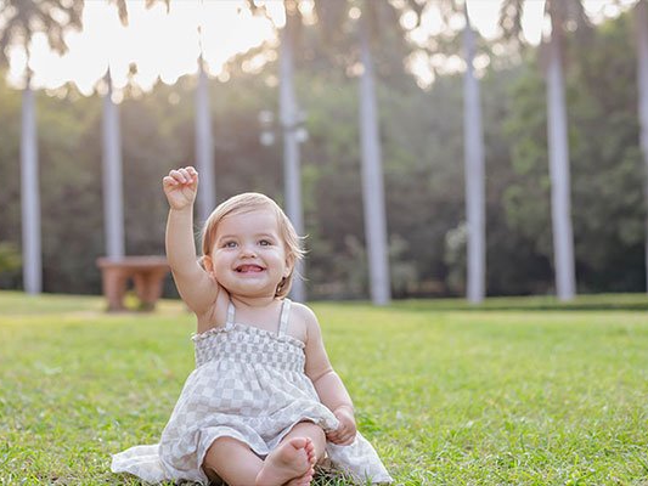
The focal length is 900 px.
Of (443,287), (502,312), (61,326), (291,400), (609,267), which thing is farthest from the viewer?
(443,287)

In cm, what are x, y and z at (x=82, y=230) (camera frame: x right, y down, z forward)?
(-829, -44, 3079)

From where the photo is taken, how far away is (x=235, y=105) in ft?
106

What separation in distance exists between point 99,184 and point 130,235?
2271 millimetres

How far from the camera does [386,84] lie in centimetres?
3286

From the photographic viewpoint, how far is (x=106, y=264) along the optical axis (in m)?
13.6

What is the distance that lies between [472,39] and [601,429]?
1908cm

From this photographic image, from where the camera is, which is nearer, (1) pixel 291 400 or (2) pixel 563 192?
(1) pixel 291 400

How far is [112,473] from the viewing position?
3133mm

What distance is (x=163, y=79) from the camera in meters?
4.91

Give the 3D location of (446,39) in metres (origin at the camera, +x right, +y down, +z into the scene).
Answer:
(4.65, -7.72, 34.27)

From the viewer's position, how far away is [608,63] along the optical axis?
26393 mm

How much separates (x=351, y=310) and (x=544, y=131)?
14.1 meters

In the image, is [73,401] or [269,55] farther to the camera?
[269,55]

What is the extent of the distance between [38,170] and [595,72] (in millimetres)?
17630

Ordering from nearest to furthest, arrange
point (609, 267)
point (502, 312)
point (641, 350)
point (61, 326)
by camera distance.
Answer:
point (641, 350)
point (61, 326)
point (502, 312)
point (609, 267)

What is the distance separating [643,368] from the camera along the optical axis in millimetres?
5915

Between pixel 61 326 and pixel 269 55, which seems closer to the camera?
pixel 61 326

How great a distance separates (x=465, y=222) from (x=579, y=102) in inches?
243

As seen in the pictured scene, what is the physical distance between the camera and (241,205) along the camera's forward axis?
2961 mm

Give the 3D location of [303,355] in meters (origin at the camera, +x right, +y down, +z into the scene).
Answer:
(-0.07, 0.38, 3.04)

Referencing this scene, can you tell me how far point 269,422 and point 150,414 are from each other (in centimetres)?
188

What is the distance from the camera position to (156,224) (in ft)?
103
